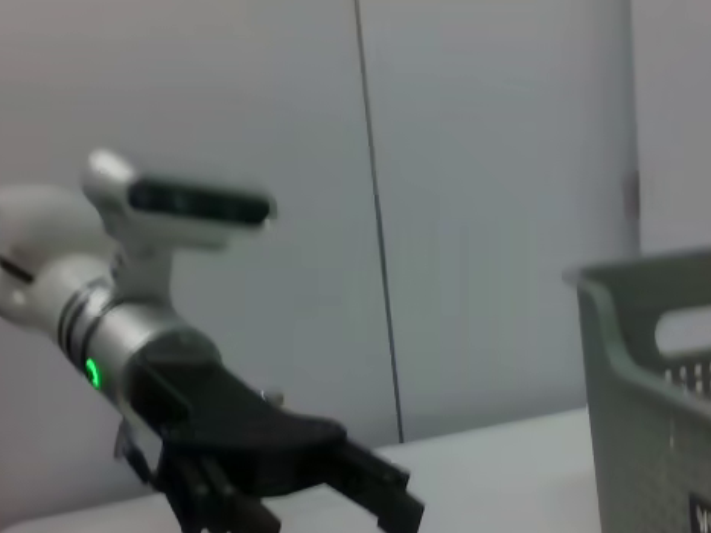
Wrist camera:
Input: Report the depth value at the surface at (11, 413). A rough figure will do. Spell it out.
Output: Eighty-four centimetres.
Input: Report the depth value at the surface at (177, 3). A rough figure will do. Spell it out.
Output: Eighty-one centimetres.
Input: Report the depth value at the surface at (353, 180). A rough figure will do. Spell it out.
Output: Eighty-seven centimetres.
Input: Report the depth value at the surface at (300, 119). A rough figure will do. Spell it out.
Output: Eighty-five centimetres.
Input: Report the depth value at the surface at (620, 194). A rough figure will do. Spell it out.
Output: Eighty-nine centimetres.
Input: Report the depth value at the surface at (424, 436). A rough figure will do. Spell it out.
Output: Ninety-two centimetres.
